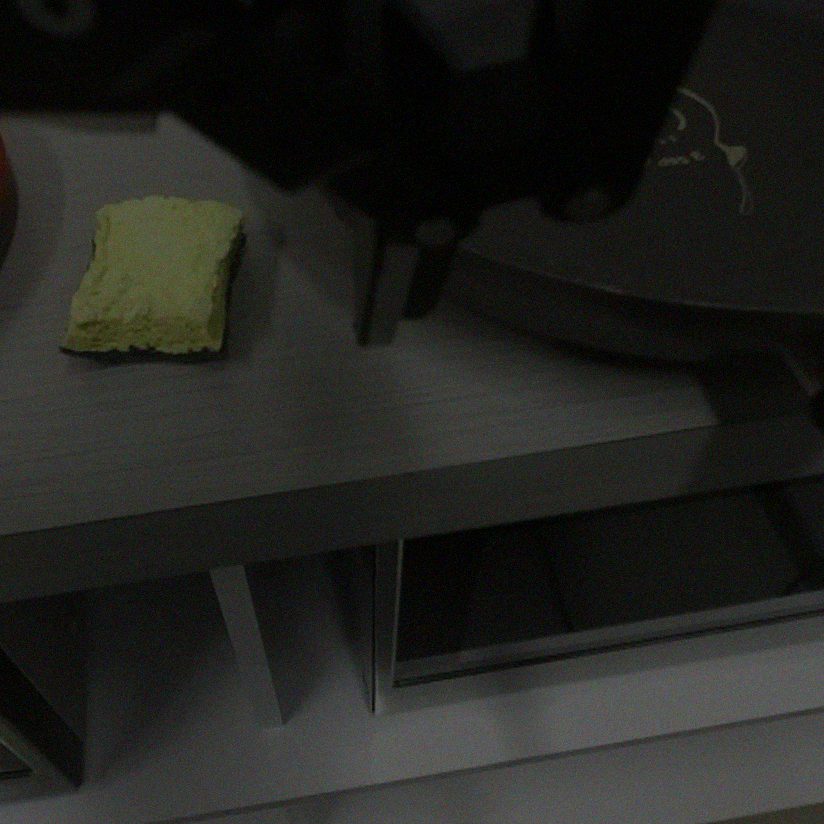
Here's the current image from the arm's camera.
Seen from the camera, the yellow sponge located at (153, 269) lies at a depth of 28.1 centimetres.
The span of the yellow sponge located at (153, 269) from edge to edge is 5.0 centimetres.
